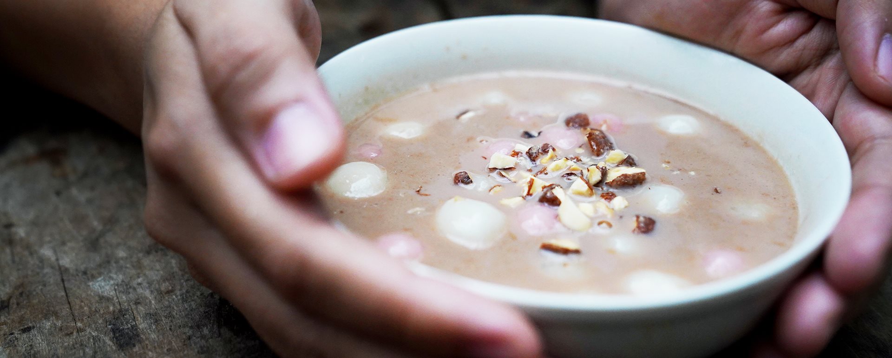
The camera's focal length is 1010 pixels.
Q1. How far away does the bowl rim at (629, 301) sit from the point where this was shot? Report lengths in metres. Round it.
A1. 0.21 metres

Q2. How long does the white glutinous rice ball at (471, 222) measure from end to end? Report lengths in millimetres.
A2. 18 millimetres

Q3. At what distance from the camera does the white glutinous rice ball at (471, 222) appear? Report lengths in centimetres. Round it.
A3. 25 centimetres

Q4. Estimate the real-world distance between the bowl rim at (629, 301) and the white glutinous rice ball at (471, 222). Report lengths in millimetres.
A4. 59 millimetres

